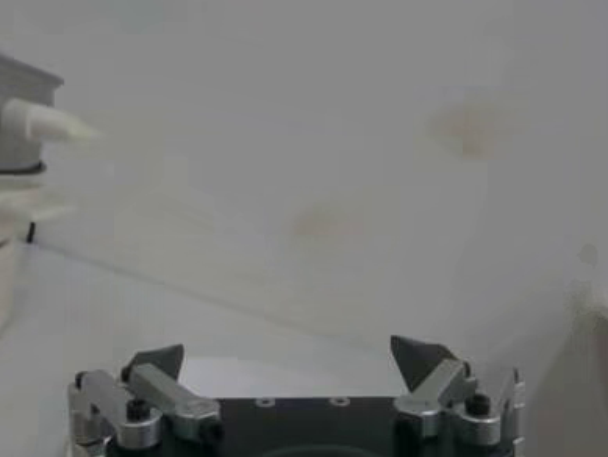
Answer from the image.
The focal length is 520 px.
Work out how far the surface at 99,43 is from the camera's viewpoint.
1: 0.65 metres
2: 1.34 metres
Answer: 1
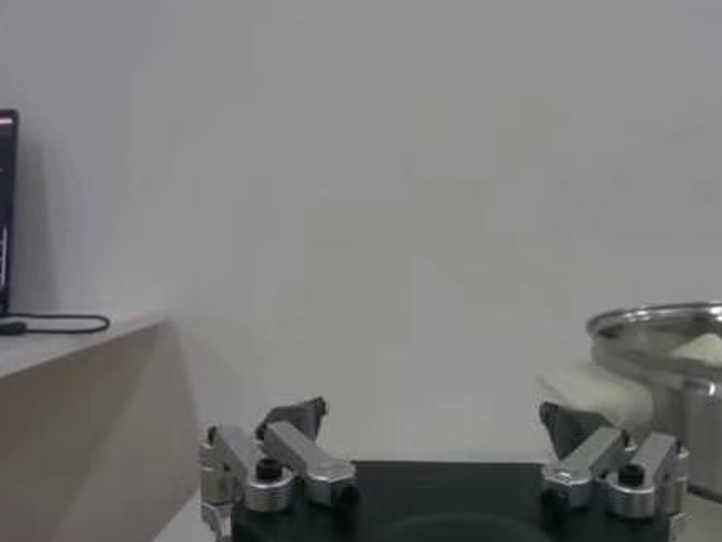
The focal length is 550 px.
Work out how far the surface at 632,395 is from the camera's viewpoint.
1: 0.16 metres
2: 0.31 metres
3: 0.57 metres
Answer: 2
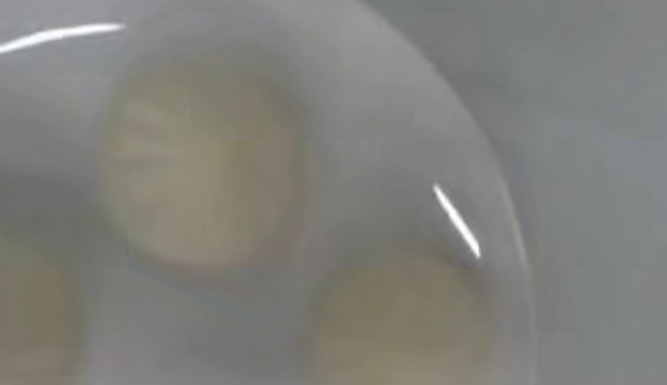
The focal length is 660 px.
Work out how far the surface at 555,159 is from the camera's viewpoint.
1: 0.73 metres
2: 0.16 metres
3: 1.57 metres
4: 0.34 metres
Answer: 4
